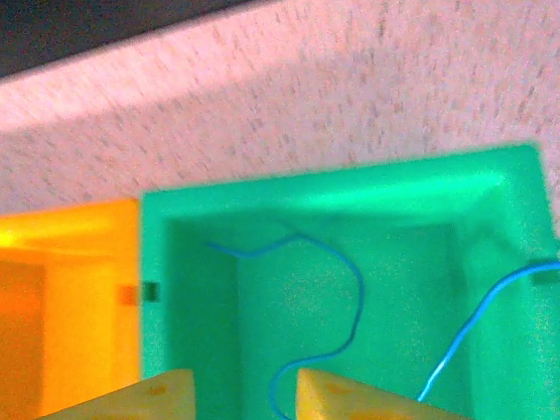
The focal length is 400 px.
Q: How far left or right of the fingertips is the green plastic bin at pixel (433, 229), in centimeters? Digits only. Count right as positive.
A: +8.2
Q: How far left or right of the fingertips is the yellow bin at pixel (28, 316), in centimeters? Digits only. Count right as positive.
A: -12.1
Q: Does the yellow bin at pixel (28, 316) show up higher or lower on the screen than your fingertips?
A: higher
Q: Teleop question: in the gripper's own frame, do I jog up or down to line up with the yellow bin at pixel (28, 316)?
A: down
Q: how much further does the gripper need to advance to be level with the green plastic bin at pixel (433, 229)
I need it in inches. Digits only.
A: 3.4
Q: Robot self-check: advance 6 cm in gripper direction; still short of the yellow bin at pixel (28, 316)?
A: yes
